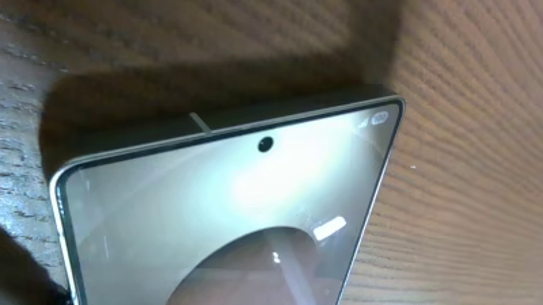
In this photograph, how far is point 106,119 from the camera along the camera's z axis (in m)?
0.078

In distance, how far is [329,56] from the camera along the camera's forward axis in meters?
0.100

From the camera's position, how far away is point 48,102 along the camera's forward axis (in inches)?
2.78

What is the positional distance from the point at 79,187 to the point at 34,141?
11 mm

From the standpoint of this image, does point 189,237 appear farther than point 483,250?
No

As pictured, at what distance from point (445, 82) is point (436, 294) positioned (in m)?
0.141

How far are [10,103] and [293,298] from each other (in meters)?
0.090

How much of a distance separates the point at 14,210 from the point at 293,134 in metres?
0.054

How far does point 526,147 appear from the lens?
0.189 meters

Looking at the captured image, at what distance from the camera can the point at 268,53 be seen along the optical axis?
3.54 inches

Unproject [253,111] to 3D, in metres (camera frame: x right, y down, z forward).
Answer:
(-0.004, -0.008, 0.091)

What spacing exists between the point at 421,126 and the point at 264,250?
64mm

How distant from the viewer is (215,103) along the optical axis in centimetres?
8.9

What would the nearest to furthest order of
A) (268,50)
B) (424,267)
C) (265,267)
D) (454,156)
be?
(268,50) → (265,267) → (454,156) → (424,267)

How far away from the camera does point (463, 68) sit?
13.2 cm

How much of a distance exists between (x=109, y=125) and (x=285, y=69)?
0.038 m

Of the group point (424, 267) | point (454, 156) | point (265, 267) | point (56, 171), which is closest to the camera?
point (56, 171)

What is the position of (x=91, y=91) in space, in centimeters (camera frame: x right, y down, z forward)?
(-3.0, -1.0, 7.4)

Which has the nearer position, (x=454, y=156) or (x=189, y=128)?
(x=189, y=128)

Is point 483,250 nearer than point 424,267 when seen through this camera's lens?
No

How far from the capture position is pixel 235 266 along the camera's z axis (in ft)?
0.339

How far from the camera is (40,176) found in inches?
2.99

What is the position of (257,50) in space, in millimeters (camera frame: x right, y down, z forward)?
(-3, -20, 88)
